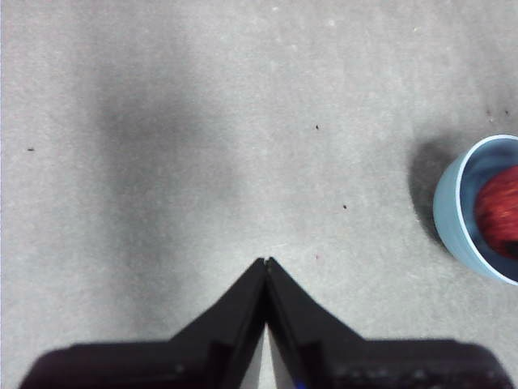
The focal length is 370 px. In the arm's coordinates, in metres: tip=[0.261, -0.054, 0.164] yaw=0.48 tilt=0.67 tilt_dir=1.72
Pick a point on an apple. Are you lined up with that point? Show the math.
Apple: at (498, 211)
Where the gripper would land if lowered vertically: (215, 291)
Error right in the picture ≈ 0.224 m
Error up in the picture ≈ 0.062 m
Picture right, in the arm's axes = (cos(yaw), sin(yaw)) = (cos(0.48), sin(0.48)) = (0.887, 0.462)
Picture up, in the arm's axes = (-sin(yaw), cos(yaw)) = (-0.462, 0.887)
Move = error right × picture right + error up × picture up = 0.224 × (0.887, 0.462) + 0.062 × (-0.462, 0.887) = (0.170, 0.158) m
Goal = tip + move = (0.261, -0.054) + (0.170, 0.158) = (0.431, 0.104) m
Distance to move = √(0.170² + 0.158²) = 0.232 m
Lined up (within 0.02 m)? 0.232 ≥ 0.02, so no
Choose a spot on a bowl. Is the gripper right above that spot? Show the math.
Bowl: at (457, 211)
Where the gripper would land if lowered vertically: (215, 291)
Error right in the picture ≈ 0.169 m
Error up in the picture ≈ 0.055 m
Picture right, in the arm's axes = (cos(yaw), sin(yaw)) = (cos(0.48), sin(0.48)) = (0.887, 0.462)
Picture up, in the arm's axes = (-sin(yaw), cos(yaw)) = (-0.462, 0.887)
Move = error right × picture right + error up × picture up = 0.169 × (0.887, 0.462) + 0.055 × (-0.462, 0.887) = (0.124, 0.127) m
Goal = tip + move = (0.261, -0.054) + (0.124, 0.127) = (0.385, 0.073) m
Distance to move = √(0.124² + 0.127²) = 0.177 m
Lined up (within 0.02 m)? 0.177 ≥ 0.02, so no
